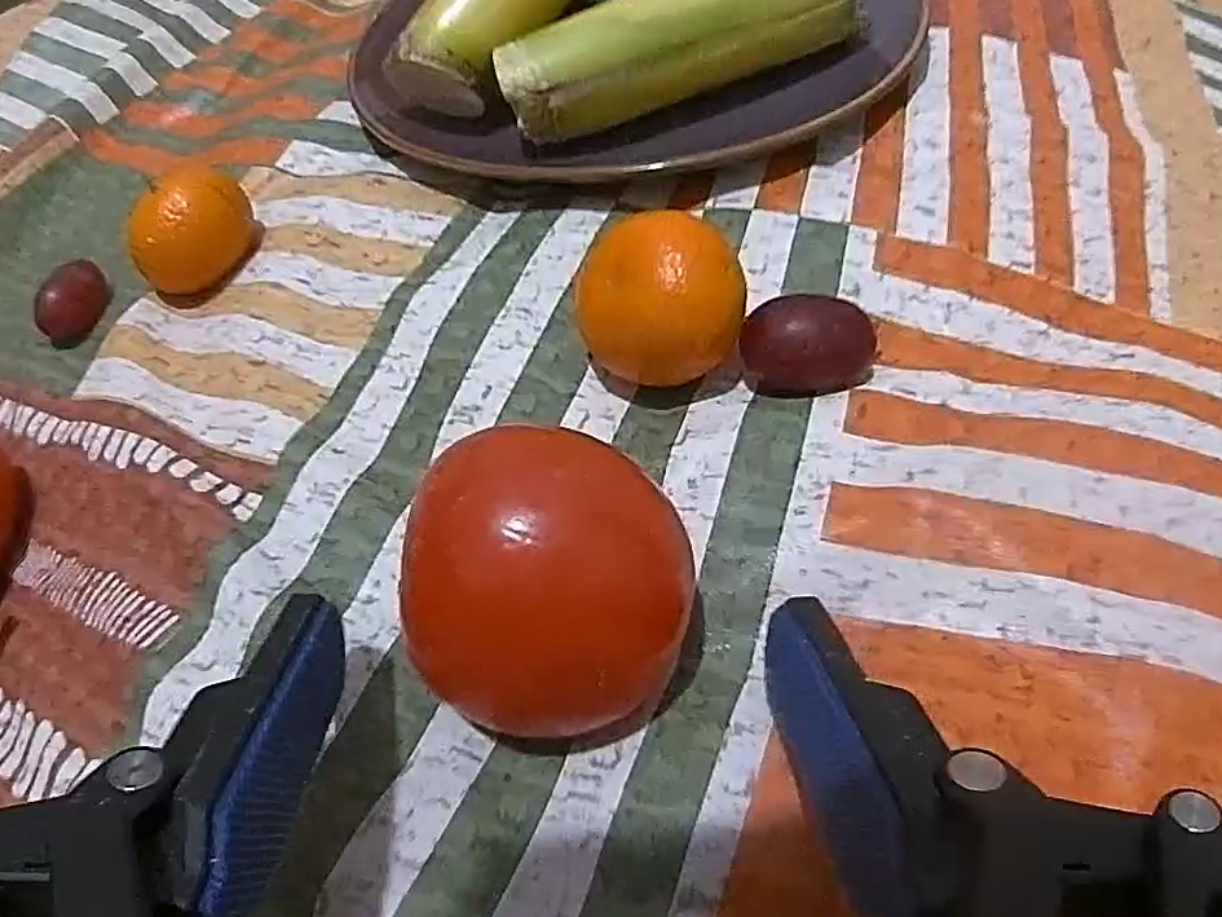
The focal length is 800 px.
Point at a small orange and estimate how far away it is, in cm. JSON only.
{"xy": [195, 223], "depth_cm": 20.0}
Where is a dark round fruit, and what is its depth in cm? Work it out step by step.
Position in the image: (799, 345)
Opposite edges: (806, 295), (806, 395)
Span in the image = 395 − 295 = 100 px
True span ≈ 2.0 cm
Distance = focal length × true span ÷ span in the image = 800 × 2.0 ÷ 100 = 16.0 cm
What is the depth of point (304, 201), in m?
0.23
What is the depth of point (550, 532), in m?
0.11
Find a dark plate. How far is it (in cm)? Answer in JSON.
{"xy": [749, 118], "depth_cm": 20.1}
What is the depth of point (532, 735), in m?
0.12
